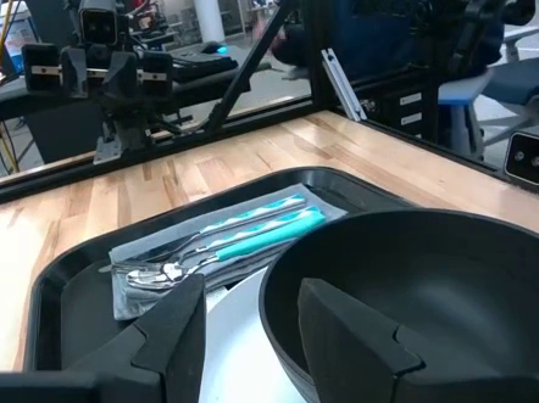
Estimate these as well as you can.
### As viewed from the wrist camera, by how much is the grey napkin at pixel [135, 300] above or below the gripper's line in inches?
Down by 5.1 inches.

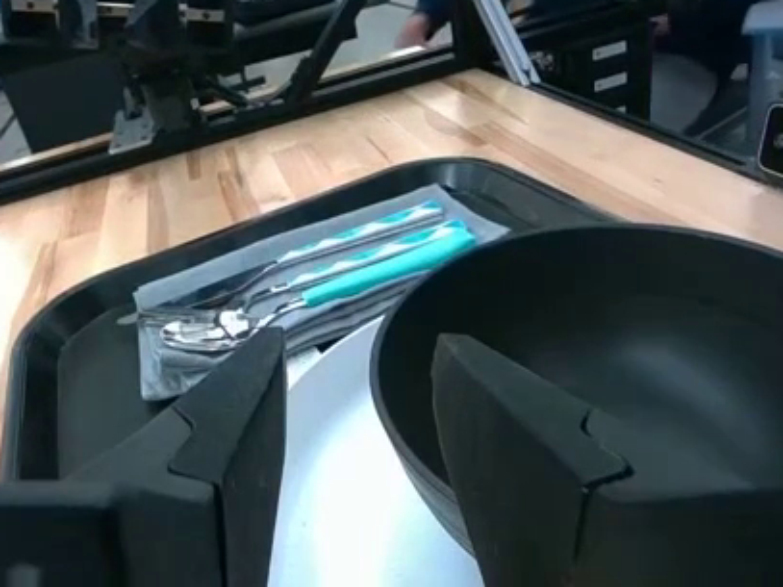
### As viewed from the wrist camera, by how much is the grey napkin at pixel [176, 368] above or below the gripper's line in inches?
Down by 5.1 inches.

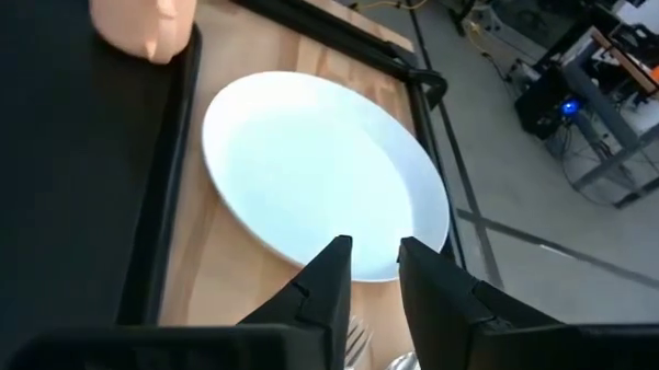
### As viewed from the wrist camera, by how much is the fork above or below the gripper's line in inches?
Down by 5.6 inches.

